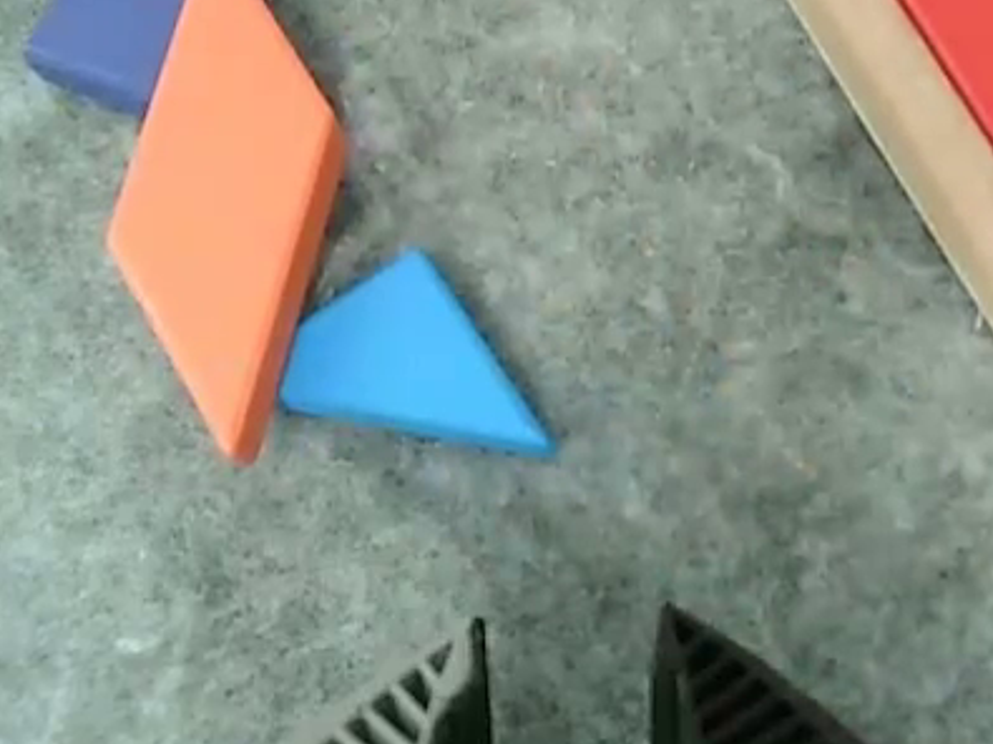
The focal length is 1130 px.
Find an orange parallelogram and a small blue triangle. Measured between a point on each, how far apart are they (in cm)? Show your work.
Orange parallelogram: at (222, 179), depth ~ 14.7 cm
Small blue triangle: at (403, 365), depth ~ 14.9 cm
Gap across the image ~ 3.3 cm
Depth gap = 14.9 - 14.7 = 0.2 cm
Straight-line distance = sqrt(gap across the image**2 + depth gap**2) = sqrt(3.3**2 + 0.2**2) = 3.3 cm
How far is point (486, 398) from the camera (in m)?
0.148
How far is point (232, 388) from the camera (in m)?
0.141
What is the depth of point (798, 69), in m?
0.169
